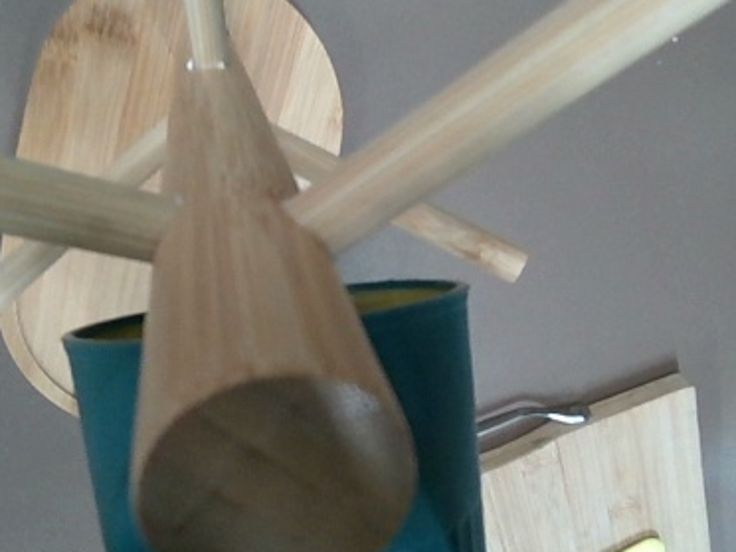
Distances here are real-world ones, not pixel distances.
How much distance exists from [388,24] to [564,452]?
0.249 m

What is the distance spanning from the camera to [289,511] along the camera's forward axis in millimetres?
64

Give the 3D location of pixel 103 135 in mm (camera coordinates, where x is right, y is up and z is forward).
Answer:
(-109, 58, 317)

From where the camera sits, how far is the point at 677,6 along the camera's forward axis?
0.078 metres

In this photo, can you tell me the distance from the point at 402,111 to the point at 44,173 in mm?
268

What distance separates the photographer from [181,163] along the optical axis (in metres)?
0.132

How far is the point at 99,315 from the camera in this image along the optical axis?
34.8cm

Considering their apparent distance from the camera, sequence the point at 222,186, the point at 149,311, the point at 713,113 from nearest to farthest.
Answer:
the point at 149,311 → the point at 222,186 → the point at 713,113

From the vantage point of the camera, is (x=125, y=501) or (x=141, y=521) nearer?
(x=141, y=521)

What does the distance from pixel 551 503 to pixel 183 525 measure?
414mm

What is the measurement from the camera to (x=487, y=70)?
0.088 meters

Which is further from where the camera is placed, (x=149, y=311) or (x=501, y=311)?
(x=501, y=311)

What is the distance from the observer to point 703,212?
40.6 centimetres

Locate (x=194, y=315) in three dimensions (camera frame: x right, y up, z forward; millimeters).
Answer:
(-16, -4, 70)

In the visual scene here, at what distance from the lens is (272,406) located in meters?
0.060

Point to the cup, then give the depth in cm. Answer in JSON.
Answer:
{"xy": [442, 485], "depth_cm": 10.6}

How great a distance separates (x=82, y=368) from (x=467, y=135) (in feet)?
0.177

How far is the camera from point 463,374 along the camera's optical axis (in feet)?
0.352
